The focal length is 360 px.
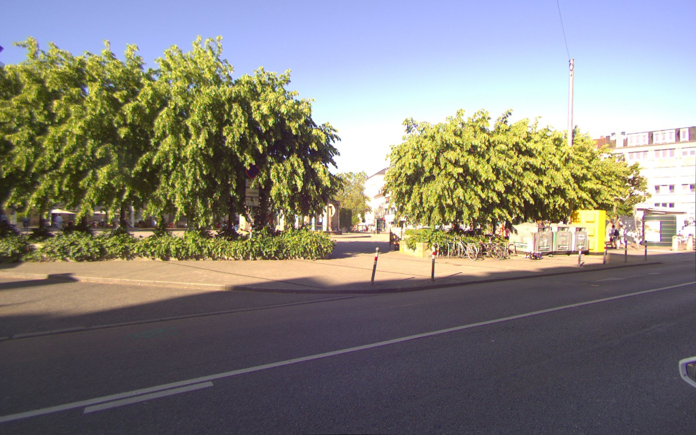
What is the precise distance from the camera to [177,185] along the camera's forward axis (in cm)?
1251

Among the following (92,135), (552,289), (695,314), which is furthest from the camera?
(92,135)

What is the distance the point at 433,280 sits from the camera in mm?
9834

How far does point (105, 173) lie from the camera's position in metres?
11.9

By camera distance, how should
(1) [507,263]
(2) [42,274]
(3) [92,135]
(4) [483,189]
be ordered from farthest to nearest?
(4) [483,189] → (1) [507,263] → (3) [92,135] → (2) [42,274]

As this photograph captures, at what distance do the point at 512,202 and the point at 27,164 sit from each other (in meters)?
20.5

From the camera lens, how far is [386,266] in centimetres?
1244

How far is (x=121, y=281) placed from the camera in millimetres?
9140

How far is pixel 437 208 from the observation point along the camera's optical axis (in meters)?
16.9

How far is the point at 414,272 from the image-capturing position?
11.1 m

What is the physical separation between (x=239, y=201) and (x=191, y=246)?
2985 millimetres

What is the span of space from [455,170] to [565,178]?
711cm

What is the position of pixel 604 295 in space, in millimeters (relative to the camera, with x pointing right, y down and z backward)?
(5527, 1574, -7762)

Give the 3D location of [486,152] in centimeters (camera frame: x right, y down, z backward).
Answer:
(650, -310, -1705)

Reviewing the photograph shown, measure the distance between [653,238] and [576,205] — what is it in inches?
672

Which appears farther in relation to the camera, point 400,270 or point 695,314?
point 400,270

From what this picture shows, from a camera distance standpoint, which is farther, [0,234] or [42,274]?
[0,234]

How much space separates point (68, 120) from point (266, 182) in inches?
270

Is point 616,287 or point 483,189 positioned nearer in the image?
point 616,287

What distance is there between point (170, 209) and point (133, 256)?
2084 mm

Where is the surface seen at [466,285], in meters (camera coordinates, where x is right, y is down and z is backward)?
(3.07, 1.66, -9.47)

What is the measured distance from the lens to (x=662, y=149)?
215ft

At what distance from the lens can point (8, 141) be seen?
1177cm
